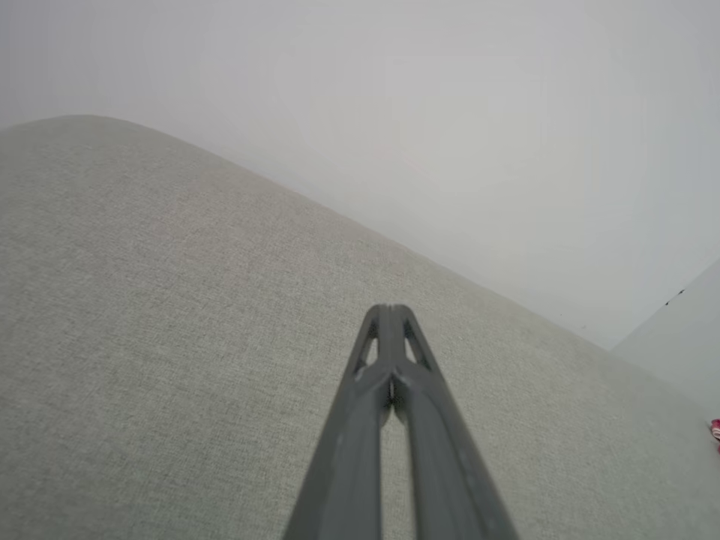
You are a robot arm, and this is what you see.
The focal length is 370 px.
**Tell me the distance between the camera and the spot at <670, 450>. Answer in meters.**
about 0.350 m

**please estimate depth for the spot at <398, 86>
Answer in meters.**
about 0.507 m

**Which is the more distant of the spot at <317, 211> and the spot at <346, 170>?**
the spot at <346, 170>

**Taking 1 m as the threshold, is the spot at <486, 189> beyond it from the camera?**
no

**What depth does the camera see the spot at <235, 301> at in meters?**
about 0.261 m

